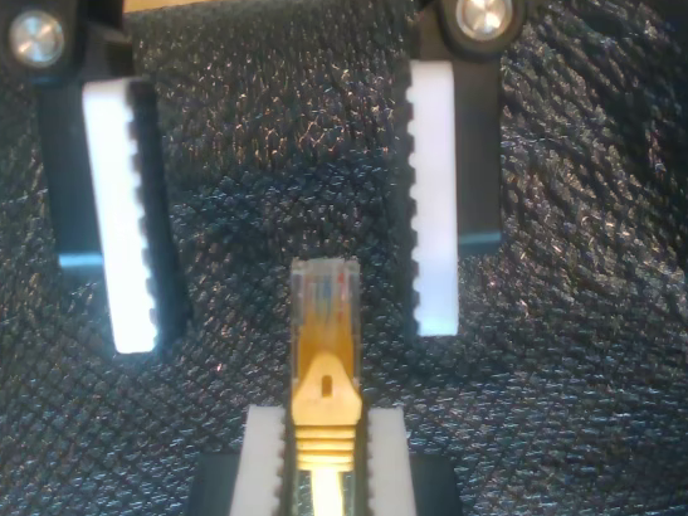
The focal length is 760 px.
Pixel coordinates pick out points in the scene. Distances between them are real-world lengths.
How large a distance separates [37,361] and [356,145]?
0.718 feet

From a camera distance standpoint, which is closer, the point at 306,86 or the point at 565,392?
the point at 565,392

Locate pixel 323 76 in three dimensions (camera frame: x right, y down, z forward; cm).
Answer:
(-1.2, -10.8, 45.8)

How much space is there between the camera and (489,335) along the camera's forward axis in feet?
1.378

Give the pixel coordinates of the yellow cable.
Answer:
[323, 378]

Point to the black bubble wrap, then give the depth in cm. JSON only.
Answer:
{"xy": [600, 378], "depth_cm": 41.2}

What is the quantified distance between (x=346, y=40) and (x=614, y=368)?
242 mm

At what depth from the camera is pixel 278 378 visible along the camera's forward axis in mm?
419

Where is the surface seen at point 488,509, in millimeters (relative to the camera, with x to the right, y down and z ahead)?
(74, 129, 396)

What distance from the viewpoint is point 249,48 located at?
465 millimetres

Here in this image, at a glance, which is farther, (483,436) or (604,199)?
(604,199)

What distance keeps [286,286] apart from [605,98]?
0.213 meters

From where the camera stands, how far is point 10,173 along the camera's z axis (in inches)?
17.83

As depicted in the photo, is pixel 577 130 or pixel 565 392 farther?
pixel 577 130

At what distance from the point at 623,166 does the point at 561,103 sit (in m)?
0.050

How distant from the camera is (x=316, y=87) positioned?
456mm

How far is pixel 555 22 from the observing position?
0.460m

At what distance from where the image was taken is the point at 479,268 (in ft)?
1.407

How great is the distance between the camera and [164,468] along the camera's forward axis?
1.349 ft
